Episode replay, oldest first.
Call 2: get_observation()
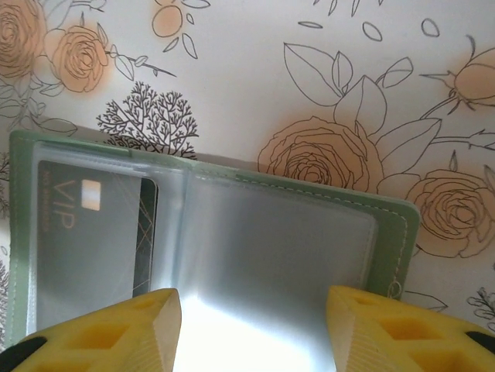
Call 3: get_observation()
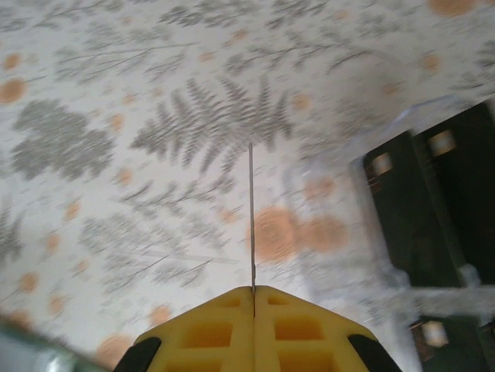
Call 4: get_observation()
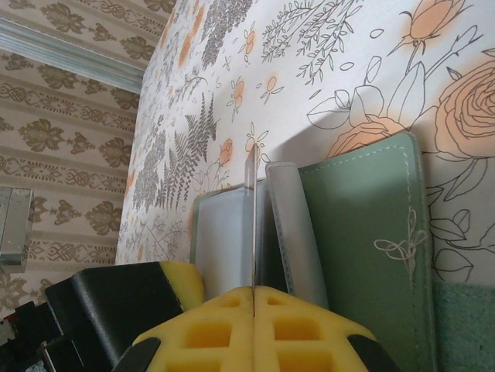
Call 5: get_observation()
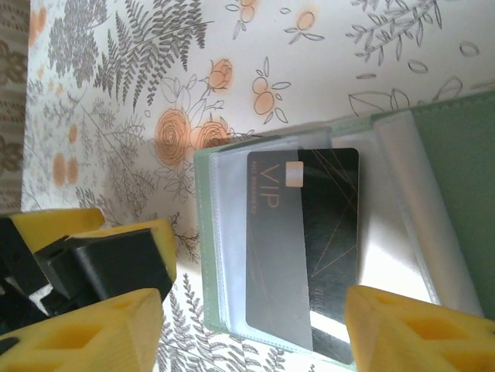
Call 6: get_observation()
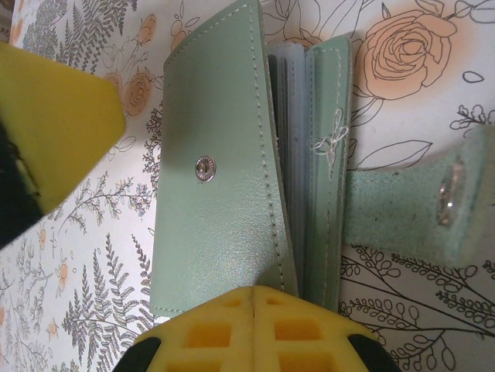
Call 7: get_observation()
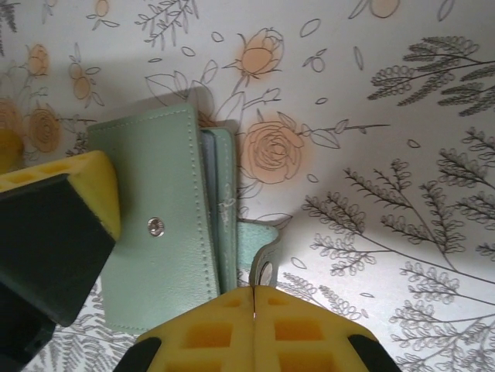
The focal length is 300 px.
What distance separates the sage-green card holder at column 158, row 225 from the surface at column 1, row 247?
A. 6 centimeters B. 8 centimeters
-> A
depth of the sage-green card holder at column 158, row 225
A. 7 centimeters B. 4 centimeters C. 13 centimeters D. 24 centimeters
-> C
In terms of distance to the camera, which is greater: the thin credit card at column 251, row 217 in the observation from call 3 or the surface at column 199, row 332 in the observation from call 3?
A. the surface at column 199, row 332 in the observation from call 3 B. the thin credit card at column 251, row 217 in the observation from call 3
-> B
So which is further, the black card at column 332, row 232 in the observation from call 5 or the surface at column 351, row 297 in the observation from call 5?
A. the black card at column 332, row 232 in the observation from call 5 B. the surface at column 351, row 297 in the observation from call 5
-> A
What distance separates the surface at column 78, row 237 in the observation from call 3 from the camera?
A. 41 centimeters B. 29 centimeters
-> B
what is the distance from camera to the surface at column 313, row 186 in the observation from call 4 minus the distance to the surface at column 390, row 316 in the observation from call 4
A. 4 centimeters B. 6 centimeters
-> A
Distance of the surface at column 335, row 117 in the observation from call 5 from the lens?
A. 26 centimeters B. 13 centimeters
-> B
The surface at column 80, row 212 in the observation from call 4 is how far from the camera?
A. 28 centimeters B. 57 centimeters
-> B
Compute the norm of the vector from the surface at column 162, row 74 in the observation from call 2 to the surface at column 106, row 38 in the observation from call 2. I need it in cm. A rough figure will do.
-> 3 centimeters
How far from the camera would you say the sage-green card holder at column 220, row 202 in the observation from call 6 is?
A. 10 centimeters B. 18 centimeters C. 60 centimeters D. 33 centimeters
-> A
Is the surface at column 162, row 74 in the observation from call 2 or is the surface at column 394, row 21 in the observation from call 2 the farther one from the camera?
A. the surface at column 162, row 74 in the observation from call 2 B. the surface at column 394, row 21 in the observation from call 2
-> A
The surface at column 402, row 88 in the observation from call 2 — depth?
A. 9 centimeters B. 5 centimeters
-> A
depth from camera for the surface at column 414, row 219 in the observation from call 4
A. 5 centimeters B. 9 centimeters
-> B
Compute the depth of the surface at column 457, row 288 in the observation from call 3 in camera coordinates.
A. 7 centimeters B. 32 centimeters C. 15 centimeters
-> C
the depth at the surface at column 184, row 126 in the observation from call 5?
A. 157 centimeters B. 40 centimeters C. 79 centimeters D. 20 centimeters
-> D
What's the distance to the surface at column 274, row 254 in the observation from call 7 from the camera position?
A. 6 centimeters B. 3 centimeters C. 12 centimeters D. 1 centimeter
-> C
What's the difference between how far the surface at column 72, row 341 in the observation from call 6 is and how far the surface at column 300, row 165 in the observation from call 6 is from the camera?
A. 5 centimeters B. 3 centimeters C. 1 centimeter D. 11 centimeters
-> D
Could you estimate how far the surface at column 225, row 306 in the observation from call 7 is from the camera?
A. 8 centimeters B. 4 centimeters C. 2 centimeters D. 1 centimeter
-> A
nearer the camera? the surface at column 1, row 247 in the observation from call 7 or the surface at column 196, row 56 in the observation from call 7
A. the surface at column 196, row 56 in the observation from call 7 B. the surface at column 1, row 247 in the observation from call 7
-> B
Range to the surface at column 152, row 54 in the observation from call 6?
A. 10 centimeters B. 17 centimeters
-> B
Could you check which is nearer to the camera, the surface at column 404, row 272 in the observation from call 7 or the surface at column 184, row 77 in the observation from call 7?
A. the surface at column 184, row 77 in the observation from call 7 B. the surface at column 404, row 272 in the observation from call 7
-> B
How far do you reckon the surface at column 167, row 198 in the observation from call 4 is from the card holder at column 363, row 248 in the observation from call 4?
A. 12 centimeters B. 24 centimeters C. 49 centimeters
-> B
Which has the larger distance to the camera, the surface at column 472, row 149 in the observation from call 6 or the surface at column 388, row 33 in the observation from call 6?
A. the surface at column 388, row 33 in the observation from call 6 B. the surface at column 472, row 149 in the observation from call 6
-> A
